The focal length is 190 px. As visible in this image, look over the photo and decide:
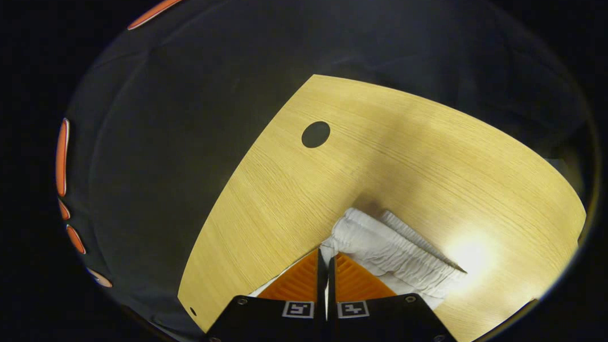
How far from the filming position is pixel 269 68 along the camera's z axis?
1.018ft

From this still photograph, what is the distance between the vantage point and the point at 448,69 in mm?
319

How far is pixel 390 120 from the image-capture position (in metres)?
0.23

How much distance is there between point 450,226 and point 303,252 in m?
0.19

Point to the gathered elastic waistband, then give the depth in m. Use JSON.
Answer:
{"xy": [390, 249], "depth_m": 0.149}

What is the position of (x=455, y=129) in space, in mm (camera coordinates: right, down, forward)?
(199, -65, 174)

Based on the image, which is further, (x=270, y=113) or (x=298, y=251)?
(x=270, y=113)

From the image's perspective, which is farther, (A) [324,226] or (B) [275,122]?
(B) [275,122]

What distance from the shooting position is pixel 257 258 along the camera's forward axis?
26.4cm

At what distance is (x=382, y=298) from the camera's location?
6.1 centimetres

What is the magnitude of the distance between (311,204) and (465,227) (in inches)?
7.98

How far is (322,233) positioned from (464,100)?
0.64 meters

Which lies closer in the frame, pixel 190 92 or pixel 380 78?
pixel 190 92

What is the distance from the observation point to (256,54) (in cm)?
28.0

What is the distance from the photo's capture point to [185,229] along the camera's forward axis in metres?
0.37

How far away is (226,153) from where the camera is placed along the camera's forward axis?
0.36 metres

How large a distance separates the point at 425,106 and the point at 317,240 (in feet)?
0.88

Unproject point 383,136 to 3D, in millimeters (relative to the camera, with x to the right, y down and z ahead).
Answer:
(108, -54, 230)
